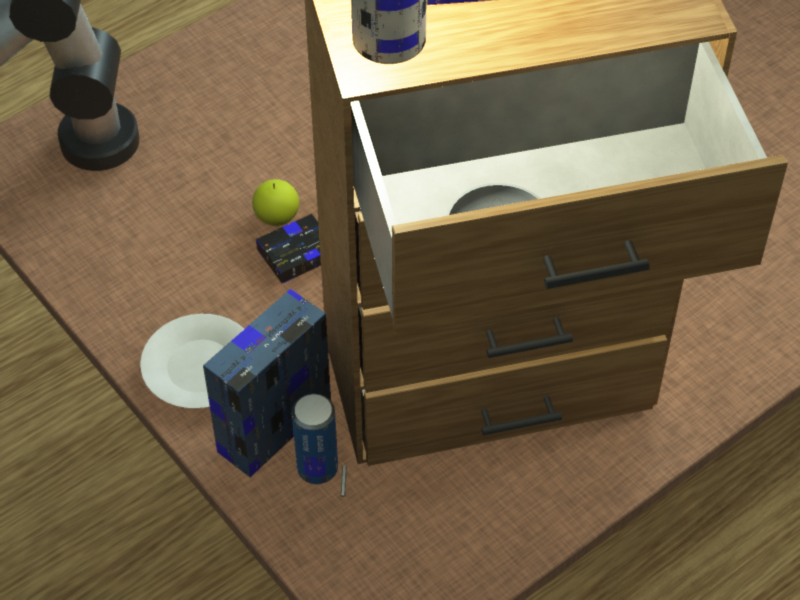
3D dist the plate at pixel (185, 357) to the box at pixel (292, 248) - 0.2 meters
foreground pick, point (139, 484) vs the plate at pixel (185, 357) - the plate at pixel (185, 357)
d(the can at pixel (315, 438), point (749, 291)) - 0.7 meters
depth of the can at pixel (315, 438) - 2.0 meters
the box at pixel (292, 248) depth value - 2.3 meters
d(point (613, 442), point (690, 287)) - 0.3 meters
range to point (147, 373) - 2.2 meters
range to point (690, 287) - 2.3 meters
